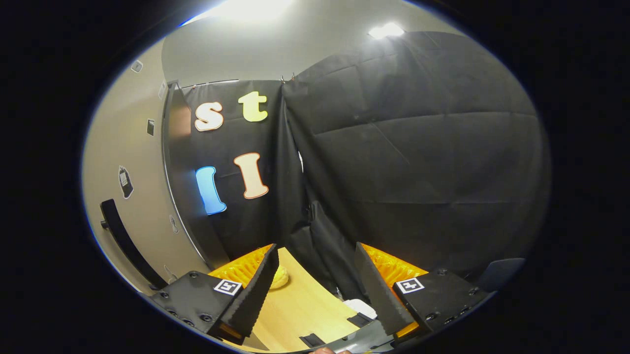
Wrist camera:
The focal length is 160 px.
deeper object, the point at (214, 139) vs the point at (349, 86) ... point at (214, 139)
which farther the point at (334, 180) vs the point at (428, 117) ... point at (334, 180)
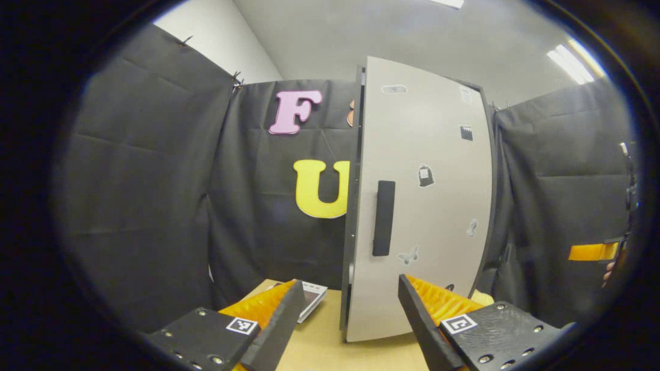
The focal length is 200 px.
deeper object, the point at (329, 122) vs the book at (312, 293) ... point at (329, 122)
